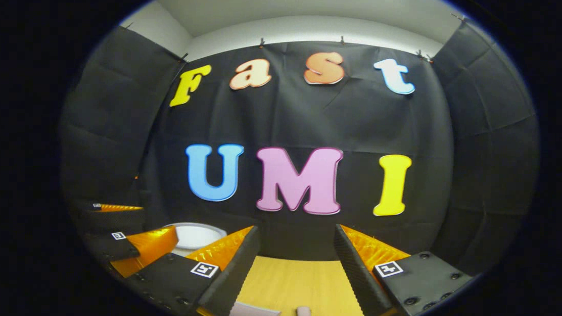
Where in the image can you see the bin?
(192,235)

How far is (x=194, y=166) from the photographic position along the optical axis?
0.47 meters

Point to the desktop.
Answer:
(295,281)

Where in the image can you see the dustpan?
(251, 314)

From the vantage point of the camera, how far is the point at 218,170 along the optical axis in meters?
0.46

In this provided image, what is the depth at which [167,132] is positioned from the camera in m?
0.49

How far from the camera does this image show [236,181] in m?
0.45

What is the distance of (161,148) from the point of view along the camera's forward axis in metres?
0.50

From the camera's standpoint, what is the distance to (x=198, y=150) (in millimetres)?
471
